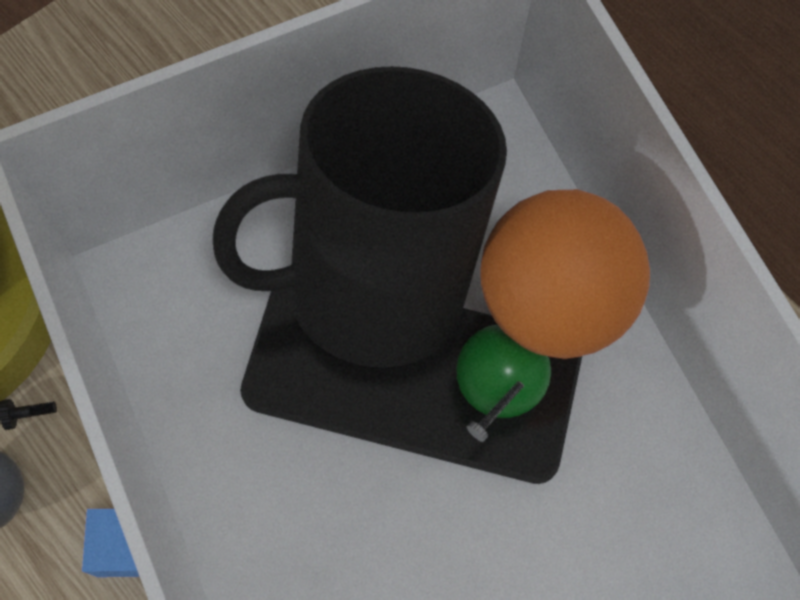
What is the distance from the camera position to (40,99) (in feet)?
1.86

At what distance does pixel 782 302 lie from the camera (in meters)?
0.41

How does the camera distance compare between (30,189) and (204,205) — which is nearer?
(30,189)

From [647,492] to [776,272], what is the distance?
2.754 feet

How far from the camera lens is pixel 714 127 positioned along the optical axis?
52.15 inches

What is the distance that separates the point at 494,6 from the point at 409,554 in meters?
0.26

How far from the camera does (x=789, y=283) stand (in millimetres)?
1254

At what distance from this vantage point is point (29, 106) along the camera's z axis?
566mm

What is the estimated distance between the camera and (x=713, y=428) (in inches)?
20.03

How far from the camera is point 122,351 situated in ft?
1.70

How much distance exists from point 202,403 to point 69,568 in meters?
0.10

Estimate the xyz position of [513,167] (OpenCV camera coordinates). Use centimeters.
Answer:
(5.9, -6.9, 55.5)

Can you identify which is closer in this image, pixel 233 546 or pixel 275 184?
pixel 275 184

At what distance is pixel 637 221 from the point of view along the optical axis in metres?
0.50

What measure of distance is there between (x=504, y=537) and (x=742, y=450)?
0.12 metres

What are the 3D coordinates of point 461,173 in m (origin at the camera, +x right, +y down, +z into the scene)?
(0.028, -0.057, 0.481)
